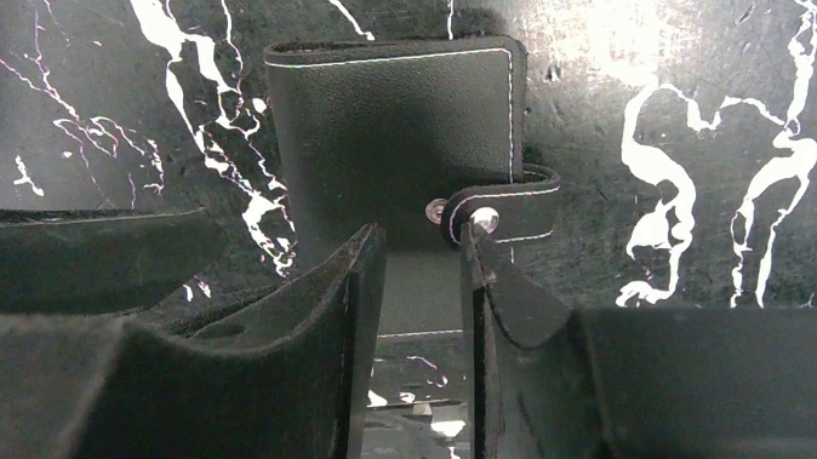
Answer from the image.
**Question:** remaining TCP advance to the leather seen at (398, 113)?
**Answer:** Approx. 0.027 metres

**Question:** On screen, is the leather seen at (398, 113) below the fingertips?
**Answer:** No

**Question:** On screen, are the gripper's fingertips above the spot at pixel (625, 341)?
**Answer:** Yes

